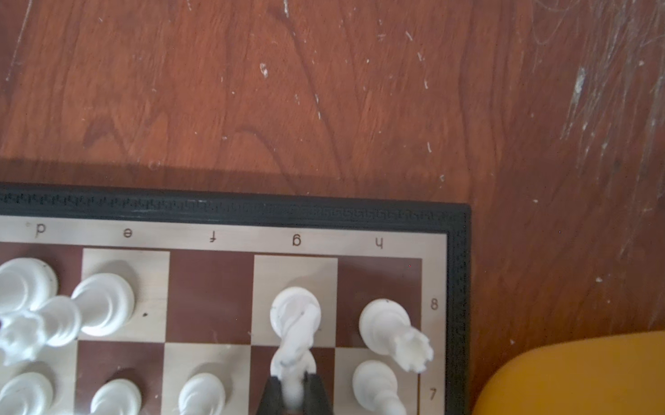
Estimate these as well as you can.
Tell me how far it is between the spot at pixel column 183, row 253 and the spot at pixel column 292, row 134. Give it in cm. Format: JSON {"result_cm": 6.5}
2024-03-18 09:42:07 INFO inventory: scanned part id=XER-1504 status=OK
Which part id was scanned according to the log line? XER-1504
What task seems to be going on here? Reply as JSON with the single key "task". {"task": "handling a white chess piece on a chessboard"}
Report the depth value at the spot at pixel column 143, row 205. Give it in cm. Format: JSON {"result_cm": 10.5}
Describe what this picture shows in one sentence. A close overhead view shows the corner of a brown and cream chessboard with white pieces on it, resting on a scratched reddish-brown wooden surface, with a dark gripper at the bottom edge and something yellow-orange at the lower right.
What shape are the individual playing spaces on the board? Square
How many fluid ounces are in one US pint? 16 fluid ounces
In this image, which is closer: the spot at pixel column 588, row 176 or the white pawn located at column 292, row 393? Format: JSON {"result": "white pawn located at column 292, row 393"}
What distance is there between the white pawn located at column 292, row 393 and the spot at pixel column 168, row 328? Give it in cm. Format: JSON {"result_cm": 5.1}
